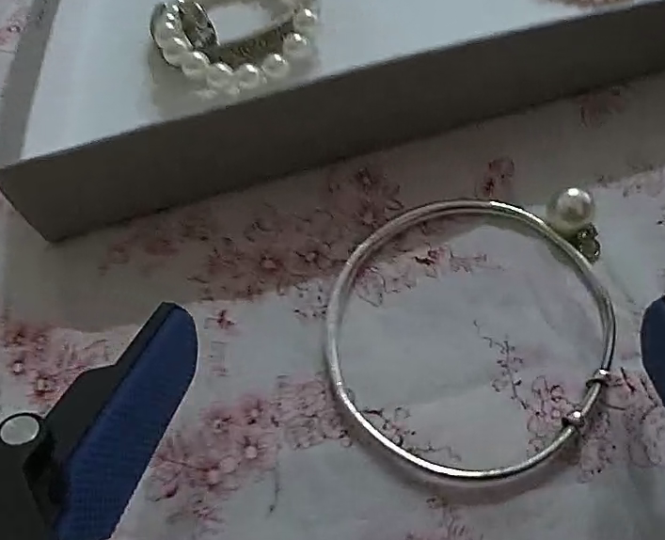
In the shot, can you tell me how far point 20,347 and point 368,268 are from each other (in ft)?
0.343

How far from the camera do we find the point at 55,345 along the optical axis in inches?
5.95

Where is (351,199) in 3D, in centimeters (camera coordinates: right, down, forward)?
(0.5, -1.9, 16.0)

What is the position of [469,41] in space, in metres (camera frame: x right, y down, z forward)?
(0.034, -0.057, 0.134)

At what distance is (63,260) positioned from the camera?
0.166 metres

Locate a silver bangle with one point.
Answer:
(469, 343)

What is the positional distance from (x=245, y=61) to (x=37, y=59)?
7.9cm

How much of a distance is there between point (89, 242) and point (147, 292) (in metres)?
0.029

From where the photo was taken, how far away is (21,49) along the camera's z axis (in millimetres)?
171

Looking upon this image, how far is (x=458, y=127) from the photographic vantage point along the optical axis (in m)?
0.164

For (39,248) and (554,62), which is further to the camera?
(39,248)

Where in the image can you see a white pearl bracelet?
(239, 38)

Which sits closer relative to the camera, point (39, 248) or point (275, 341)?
point (275, 341)

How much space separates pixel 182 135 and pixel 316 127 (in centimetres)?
3.6

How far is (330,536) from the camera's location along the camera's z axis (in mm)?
118

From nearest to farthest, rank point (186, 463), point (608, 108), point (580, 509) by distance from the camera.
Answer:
point (580, 509)
point (186, 463)
point (608, 108)

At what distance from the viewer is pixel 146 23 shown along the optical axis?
0.713ft

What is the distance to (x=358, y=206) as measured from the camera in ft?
0.521

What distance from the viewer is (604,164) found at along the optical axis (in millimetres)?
151
